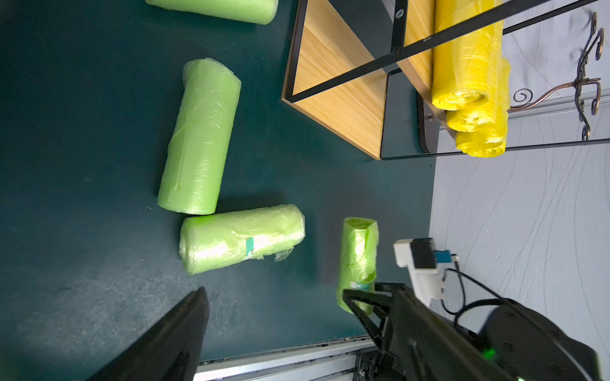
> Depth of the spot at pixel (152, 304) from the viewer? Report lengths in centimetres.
about 20.9 centimetres
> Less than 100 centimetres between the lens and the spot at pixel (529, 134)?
yes
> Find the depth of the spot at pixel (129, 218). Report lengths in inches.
about 7.8 inches
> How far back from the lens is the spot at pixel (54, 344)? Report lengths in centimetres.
about 16.6 centimetres
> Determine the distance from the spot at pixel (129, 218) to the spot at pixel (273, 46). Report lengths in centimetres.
about 26.5 centimetres
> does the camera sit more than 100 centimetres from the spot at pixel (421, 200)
no
